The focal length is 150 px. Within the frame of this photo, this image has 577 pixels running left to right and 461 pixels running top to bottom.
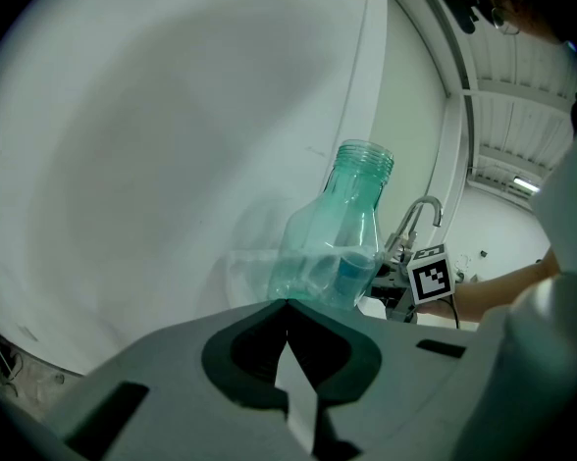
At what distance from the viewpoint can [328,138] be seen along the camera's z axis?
238mm

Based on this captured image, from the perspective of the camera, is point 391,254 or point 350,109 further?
point 391,254

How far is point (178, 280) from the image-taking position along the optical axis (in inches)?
8.48

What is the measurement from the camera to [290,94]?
0.585 ft

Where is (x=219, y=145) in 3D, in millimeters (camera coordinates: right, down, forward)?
(-93, -114, 171)

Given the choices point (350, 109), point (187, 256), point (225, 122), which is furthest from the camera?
point (350, 109)

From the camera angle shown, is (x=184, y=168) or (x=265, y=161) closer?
(x=184, y=168)

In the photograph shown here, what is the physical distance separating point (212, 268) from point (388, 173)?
0.951 ft

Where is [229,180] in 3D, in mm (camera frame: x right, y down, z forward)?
(-85, -71, 196)

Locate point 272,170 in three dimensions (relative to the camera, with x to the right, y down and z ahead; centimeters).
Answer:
(-2.5, -9.4, 21.9)

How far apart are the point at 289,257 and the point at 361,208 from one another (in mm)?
100

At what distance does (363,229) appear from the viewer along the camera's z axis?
0.155m

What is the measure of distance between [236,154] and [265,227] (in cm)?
12.6

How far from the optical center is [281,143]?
20.8 cm

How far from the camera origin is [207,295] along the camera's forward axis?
255 millimetres

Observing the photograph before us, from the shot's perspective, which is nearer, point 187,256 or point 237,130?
point 237,130

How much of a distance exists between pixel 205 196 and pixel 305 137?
0.183m

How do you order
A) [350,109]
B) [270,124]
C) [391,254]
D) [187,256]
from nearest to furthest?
1. [270,124]
2. [187,256]
3. [350,109]
4. [391,254]

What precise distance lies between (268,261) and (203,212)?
0.428ft

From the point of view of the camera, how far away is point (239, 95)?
15.2cm

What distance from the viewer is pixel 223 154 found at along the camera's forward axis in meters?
0.178

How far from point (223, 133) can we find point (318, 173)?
0.171 m

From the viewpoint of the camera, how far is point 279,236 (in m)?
0.276
